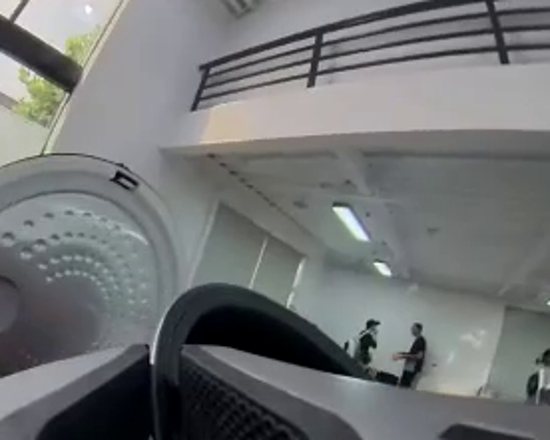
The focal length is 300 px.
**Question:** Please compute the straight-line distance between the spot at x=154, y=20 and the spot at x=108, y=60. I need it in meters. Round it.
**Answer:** 0.87 meters.

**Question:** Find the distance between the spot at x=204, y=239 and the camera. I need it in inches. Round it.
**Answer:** 158 inches.

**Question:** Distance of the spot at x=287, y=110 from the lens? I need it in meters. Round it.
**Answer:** 2.45 meters.

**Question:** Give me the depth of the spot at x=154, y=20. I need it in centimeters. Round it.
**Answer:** 290 centimeters.

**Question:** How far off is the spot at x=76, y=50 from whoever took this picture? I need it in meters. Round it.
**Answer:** 2.38 meters.

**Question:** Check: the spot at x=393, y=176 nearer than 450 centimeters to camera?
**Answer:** Yes.

